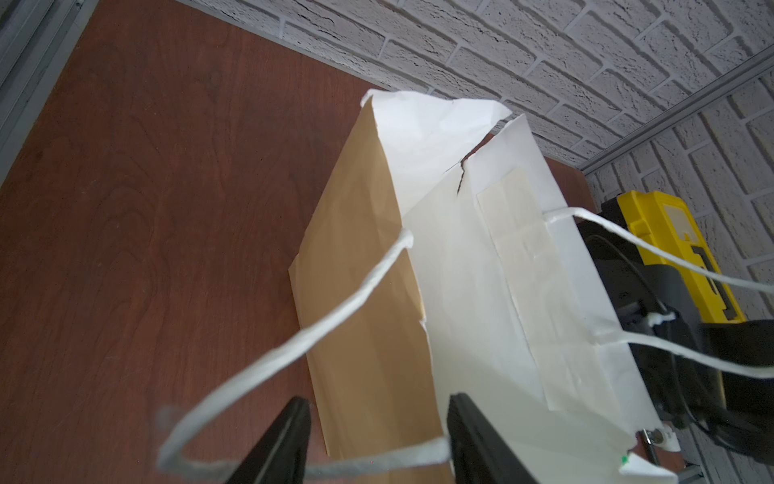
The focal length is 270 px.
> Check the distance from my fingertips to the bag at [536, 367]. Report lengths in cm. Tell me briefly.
Approximately 15.1 centimeters.
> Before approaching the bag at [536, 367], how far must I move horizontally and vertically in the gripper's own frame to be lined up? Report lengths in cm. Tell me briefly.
Move 11.0 centimeters right and 7.1 centimeters down.
